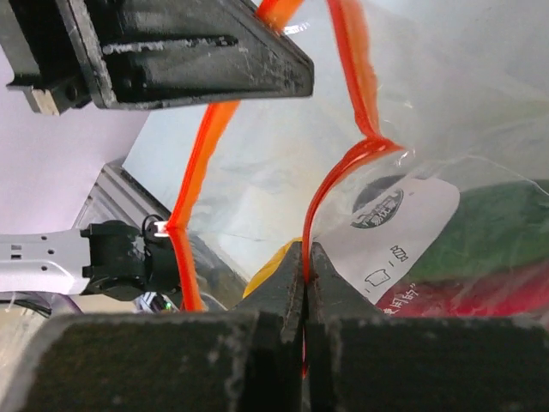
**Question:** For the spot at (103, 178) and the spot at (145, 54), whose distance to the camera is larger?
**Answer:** It would be the spot at (103, 178).

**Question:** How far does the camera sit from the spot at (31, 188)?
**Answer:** I'd estimate 26.8 inches.

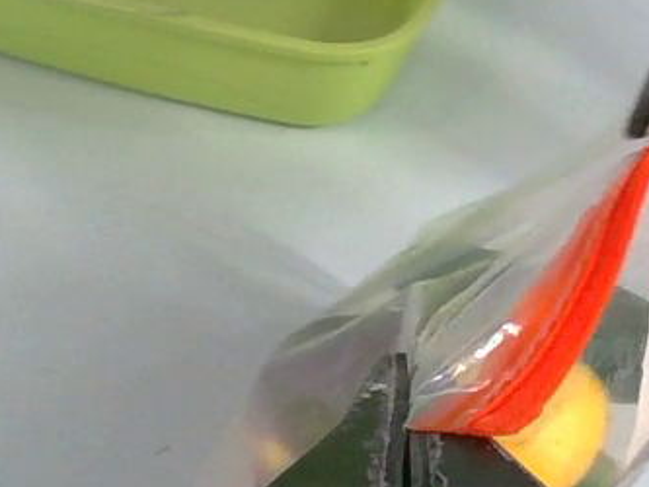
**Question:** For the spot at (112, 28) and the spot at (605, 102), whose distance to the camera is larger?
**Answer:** It would be the spot at (605, 102).

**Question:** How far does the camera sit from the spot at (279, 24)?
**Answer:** I'd estimate 23.6 inches.

